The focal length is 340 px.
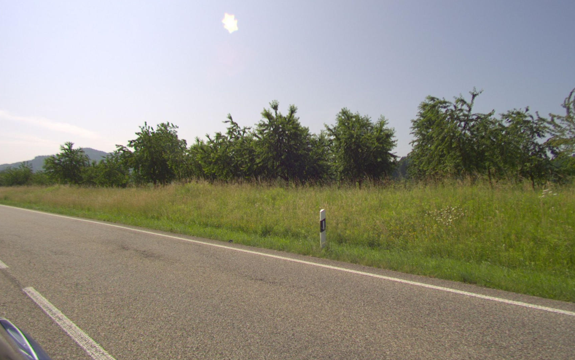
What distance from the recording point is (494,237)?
7044 millimetres

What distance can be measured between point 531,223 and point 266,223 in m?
7.10

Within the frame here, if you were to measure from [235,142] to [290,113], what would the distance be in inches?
274

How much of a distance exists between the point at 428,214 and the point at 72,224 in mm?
13011

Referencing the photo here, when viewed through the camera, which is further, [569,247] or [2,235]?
[2,235]

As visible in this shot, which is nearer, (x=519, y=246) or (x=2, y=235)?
(x=519, y=246)

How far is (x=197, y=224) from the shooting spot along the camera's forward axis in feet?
43.4

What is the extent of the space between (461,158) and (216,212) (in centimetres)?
1643

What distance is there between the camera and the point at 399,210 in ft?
31.0

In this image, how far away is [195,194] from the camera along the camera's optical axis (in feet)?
57.6

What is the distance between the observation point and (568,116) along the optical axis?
16.0m

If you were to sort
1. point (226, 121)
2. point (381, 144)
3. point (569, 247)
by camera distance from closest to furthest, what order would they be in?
1. point (569, 247)
2. point (381, 144)
3. point (226, 121)

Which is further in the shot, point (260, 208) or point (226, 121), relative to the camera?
point (226, 121)

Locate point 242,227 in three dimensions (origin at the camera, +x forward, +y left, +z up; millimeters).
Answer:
(11401, 1530, -1568)

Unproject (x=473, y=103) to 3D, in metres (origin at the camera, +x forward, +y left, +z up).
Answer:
(19.34, -10.85, 4.34)

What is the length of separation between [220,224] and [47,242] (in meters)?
5.16

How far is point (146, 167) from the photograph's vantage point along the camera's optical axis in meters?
37.8

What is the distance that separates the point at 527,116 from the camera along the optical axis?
2419cm

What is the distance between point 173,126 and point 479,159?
46939 millimetres

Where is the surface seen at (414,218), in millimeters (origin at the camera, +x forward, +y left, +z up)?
(8719, -3324, -987)

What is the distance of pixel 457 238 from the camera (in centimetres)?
728

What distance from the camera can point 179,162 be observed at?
110 feet

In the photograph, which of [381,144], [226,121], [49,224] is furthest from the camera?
[226,121]
